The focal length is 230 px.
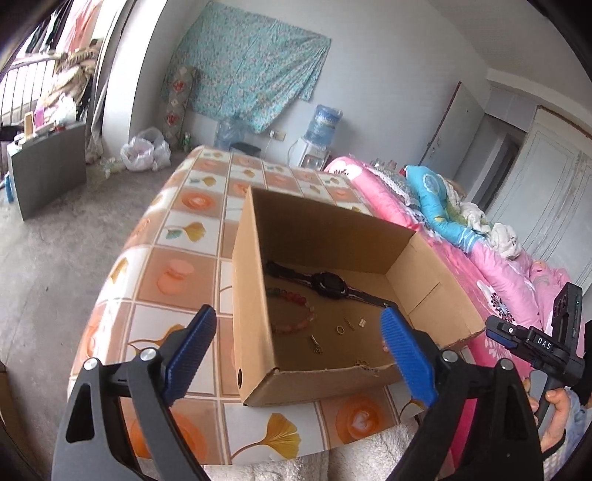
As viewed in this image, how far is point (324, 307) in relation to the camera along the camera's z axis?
312mm

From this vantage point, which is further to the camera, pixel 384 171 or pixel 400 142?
pixel 400 142

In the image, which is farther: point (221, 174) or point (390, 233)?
point (221, 174)

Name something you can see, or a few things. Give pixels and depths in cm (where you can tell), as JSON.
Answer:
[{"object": "black watch", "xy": [329, 285], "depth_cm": 33.1}, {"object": "gold ring", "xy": [340, 329]}, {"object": "blue quilt", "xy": [436, 207], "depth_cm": 80.6}, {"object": "multicoloured bead bracelet", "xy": [296, 310]}, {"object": "grey cabinet", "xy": [48, 166]}, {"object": "water dispenser", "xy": [318, 137]}]

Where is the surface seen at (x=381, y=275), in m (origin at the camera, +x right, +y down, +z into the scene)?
(0.169, 0.051, 0.429)

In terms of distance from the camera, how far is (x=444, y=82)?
1.741 metres

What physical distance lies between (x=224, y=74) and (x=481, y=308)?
2.311 metres

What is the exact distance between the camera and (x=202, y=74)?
1.457 metres

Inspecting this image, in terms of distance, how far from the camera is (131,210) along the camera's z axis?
3.210 ft

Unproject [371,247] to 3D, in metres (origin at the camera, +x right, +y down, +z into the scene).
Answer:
(0.129, -0.003, 0.378)

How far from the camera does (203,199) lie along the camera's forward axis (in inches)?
16.18

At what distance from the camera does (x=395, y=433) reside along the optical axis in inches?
7.65

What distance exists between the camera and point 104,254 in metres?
0.723

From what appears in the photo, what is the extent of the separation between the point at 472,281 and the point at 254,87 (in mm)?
2142

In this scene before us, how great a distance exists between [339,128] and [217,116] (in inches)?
47.75

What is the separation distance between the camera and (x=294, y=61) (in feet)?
5.108

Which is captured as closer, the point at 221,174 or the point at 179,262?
the point at 179,262

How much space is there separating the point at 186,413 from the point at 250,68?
226.4cm
